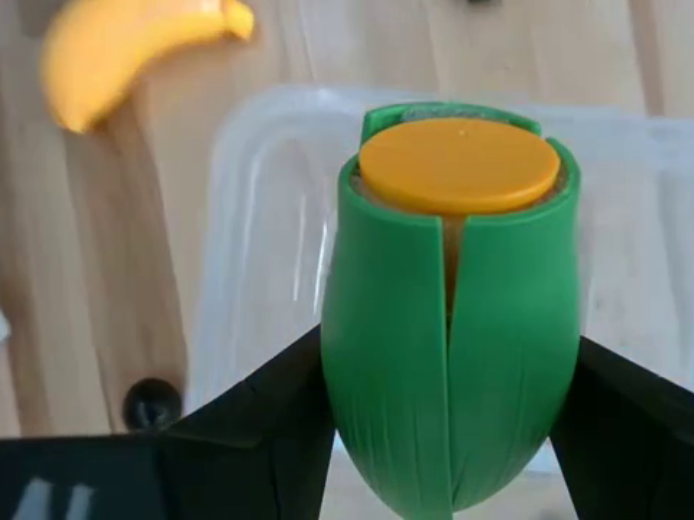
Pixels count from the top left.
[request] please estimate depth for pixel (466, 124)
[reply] Maybe 8.1 centimeters.
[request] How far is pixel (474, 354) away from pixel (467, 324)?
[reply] Close to 0.5 centimeters.
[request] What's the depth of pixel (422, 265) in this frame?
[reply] Maybe 6.4 centimeters.
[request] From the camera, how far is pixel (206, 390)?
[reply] About 21.9 centimeters from the camera.
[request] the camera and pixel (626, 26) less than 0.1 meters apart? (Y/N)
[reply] N
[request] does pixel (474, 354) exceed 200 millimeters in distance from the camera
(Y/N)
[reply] N
